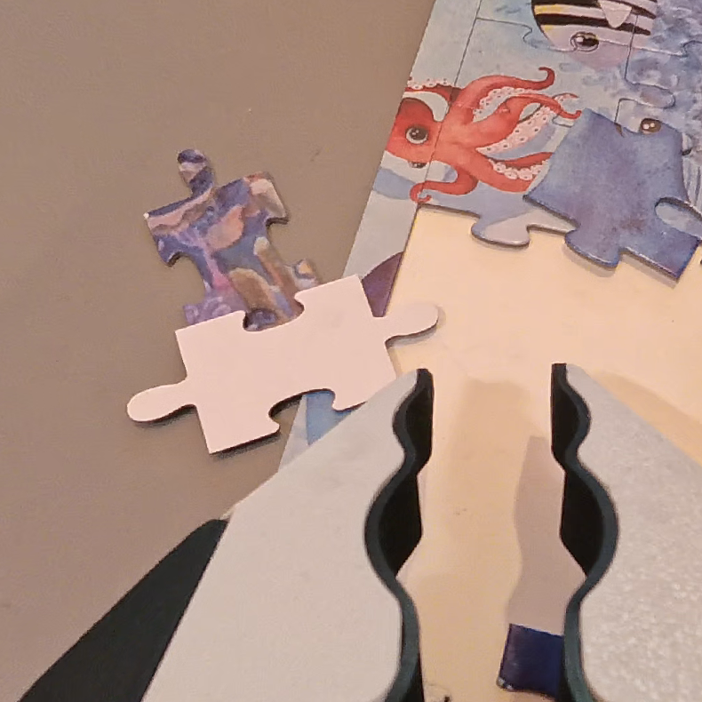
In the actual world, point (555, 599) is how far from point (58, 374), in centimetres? 13.1 cm
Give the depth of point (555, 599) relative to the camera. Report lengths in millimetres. 149 mm
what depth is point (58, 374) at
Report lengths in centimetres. 19.3 cm
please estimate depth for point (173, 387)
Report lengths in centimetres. 18.4 cm
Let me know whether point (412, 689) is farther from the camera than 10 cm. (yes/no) No
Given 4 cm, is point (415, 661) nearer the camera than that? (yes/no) No
